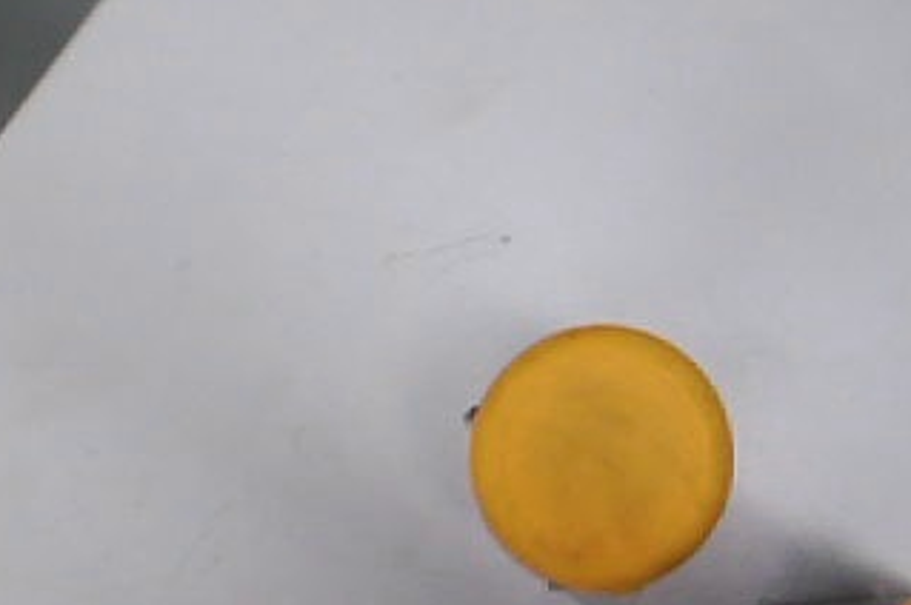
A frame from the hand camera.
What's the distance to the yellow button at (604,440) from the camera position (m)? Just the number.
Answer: 0.201
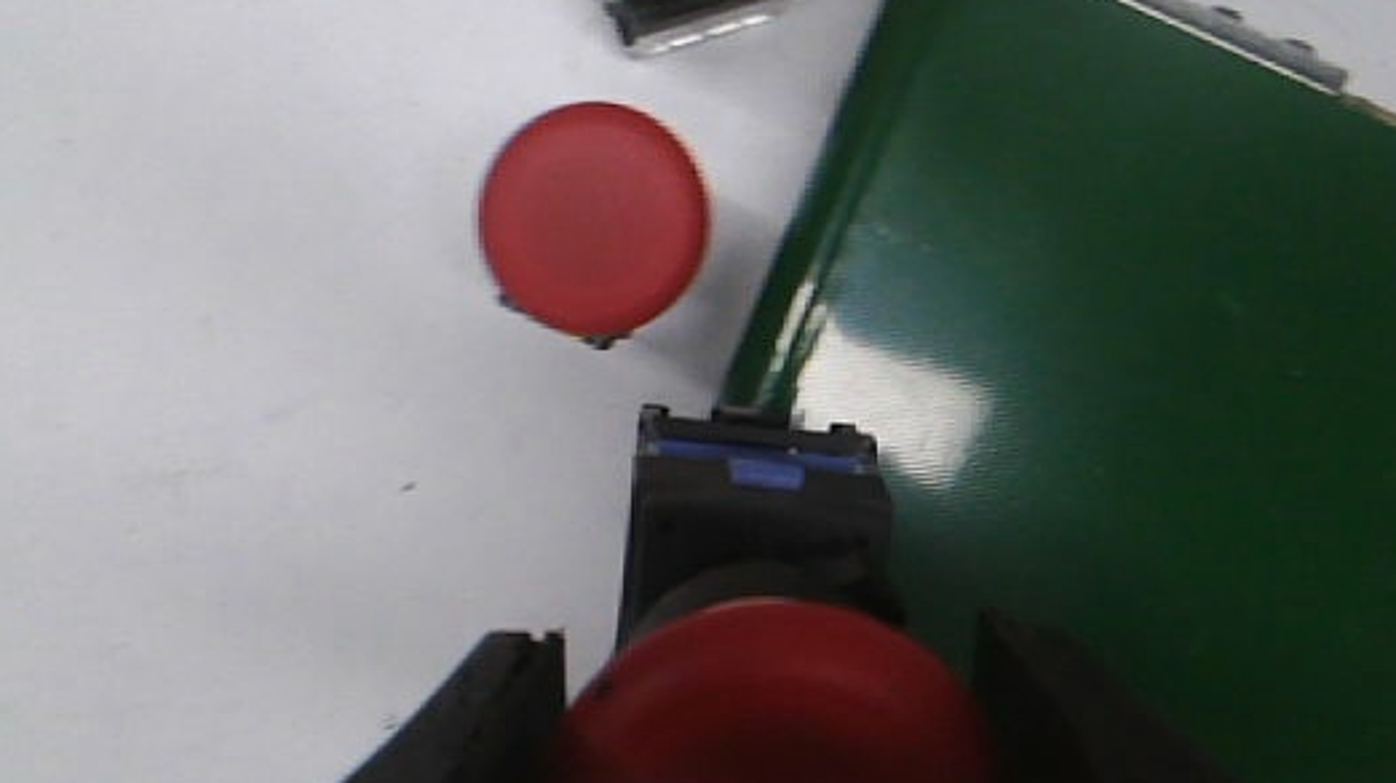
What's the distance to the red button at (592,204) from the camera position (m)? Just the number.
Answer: 0.214
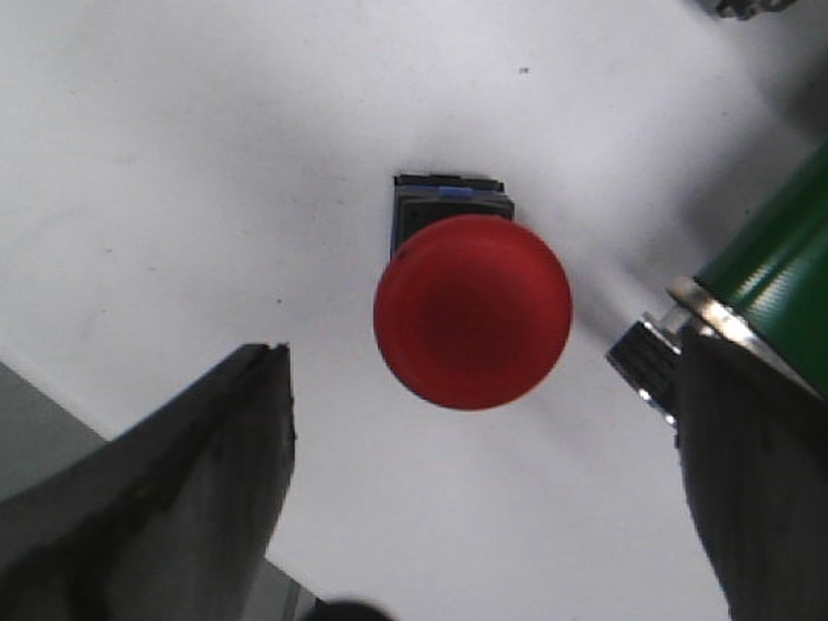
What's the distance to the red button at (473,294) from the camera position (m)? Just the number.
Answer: 0.144
